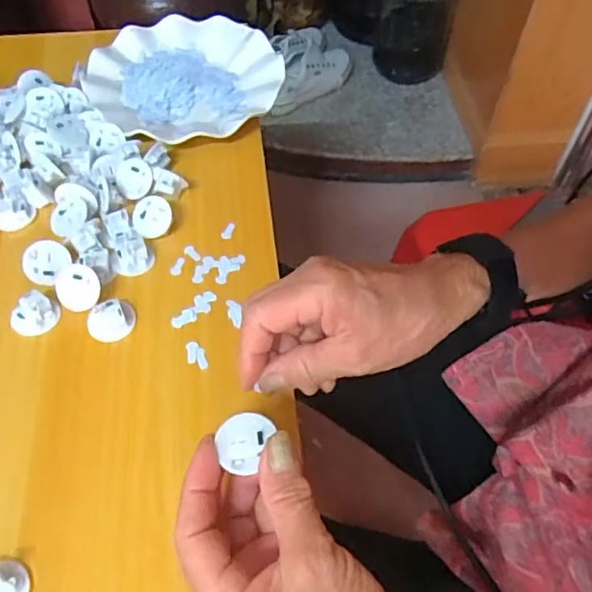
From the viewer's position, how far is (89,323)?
1.332 feet

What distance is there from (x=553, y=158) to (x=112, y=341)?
3.377 feet

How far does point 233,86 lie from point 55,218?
0.724 feet

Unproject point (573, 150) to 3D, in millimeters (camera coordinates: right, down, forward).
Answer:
(539, -283, 1131)

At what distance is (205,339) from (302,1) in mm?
1148

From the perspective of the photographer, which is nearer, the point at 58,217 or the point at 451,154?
the point at 58,217

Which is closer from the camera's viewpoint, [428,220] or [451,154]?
[428,220]

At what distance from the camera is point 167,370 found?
1.322 ft

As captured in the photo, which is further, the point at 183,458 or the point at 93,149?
the point at 93,149

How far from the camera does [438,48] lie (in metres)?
1.29

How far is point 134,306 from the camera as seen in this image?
42.4 cm

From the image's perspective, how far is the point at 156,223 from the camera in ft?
1.49

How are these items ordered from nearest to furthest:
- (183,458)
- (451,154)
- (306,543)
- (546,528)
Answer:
(306,543), (546,528), (183,458), (451,154)

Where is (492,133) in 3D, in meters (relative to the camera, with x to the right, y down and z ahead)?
(0.370, -0.308, 1.100)

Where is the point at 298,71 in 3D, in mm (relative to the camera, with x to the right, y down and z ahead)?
(6, -471, 1224)

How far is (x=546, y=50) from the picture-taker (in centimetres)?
96.3

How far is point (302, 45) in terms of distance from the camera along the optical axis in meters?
1.26

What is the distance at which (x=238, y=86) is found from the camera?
1.857 ft

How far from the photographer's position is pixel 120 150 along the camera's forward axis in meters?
0.49

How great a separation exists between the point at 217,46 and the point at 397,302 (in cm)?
40.9

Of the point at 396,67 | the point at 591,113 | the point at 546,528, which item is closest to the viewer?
the point at 546,528

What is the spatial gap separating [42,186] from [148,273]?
0.402 feet

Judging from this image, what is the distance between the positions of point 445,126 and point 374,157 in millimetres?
170
